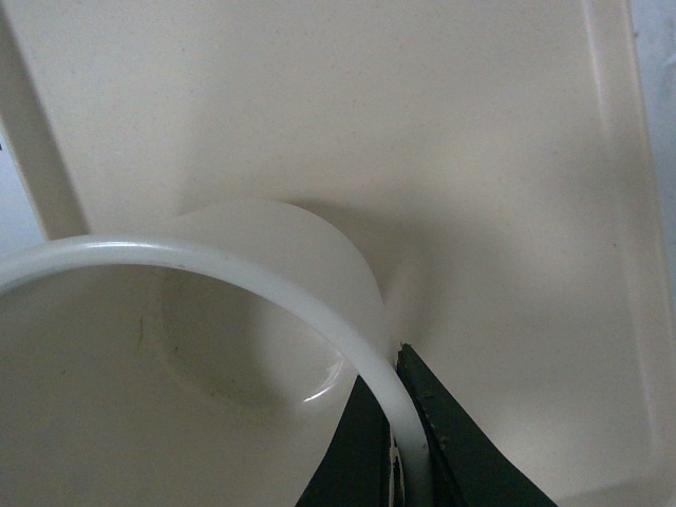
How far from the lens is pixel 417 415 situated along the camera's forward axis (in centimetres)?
7.3

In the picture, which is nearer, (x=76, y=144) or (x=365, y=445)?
(x=365, y=445)

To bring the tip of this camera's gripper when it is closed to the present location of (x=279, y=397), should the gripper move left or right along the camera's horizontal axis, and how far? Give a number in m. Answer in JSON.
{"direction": "left", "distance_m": 0.030}

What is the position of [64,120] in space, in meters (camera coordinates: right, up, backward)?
(-0.099, 0.050, -0.151)

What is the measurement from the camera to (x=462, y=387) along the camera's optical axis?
16.7cm

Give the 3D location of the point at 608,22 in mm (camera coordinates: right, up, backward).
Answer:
(94, 82, -146)

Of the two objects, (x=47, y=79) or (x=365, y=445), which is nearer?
(x=365, y=445)

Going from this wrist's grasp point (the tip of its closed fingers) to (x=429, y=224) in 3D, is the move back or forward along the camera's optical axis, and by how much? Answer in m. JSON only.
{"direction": "forward", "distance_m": 0.057}

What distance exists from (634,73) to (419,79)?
76mm

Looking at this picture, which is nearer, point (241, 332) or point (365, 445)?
point (365, 445)

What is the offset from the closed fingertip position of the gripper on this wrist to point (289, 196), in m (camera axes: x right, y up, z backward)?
(-0.026, 0.045, -0.055)

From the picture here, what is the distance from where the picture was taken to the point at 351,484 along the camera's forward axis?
6.1 cm

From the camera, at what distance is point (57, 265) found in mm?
66

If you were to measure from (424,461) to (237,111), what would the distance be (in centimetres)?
12.9

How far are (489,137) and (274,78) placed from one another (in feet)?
0.266

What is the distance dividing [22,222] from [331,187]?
11.6 cm

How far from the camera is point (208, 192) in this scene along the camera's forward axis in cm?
15.5

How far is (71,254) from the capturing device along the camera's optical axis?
0.065 m

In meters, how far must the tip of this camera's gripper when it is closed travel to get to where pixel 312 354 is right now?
0.062

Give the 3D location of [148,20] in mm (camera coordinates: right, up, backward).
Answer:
(-66, 83, -146)

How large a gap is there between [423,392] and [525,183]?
0.108 metres

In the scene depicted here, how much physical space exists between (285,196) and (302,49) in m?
0.052

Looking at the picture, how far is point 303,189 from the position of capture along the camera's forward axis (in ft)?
0.508

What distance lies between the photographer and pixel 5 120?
0.146 metres

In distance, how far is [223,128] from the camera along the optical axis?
0.497 feet
